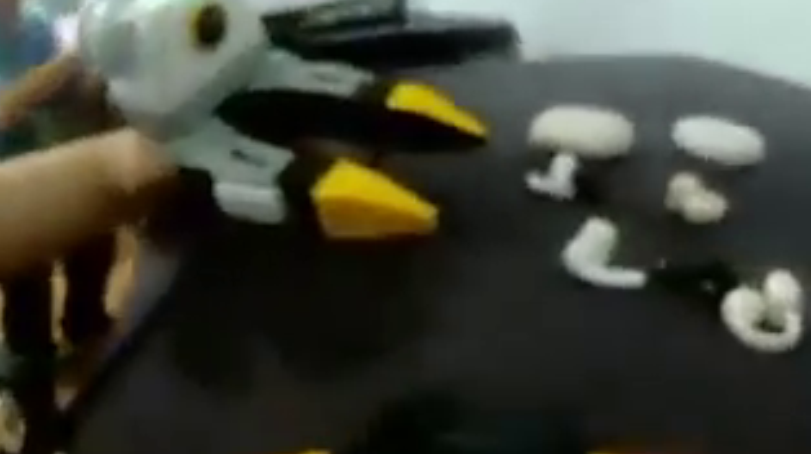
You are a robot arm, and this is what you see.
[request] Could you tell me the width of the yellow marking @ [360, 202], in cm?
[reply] 3
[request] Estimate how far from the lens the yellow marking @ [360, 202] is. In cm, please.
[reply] 21
